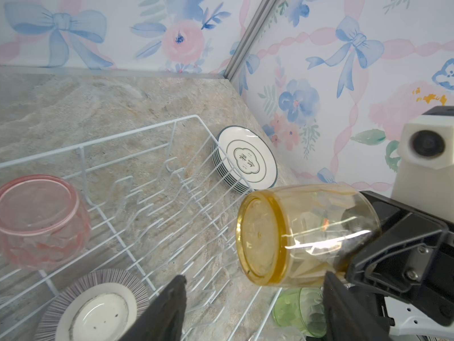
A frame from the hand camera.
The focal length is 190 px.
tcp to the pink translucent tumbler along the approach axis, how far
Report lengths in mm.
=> 96
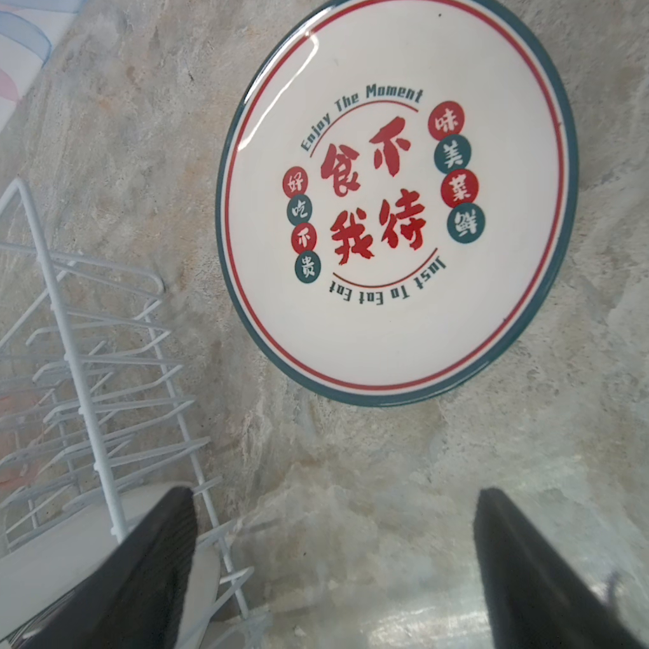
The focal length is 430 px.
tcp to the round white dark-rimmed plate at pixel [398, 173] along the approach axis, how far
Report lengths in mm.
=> 160
